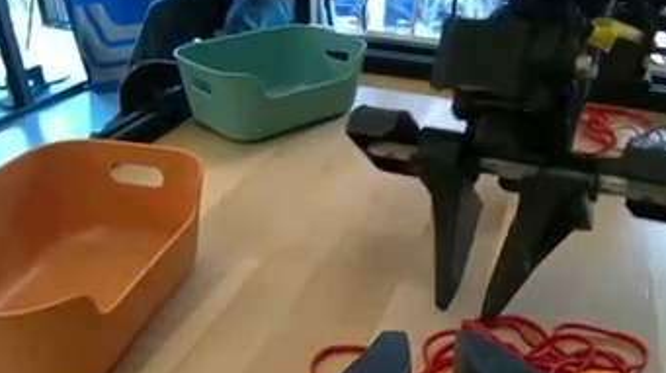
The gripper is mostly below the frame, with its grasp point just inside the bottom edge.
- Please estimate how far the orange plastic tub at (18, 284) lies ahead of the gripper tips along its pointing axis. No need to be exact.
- around 21 cm
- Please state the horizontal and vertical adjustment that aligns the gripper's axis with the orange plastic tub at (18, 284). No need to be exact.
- left 20 cm, down 8 cm
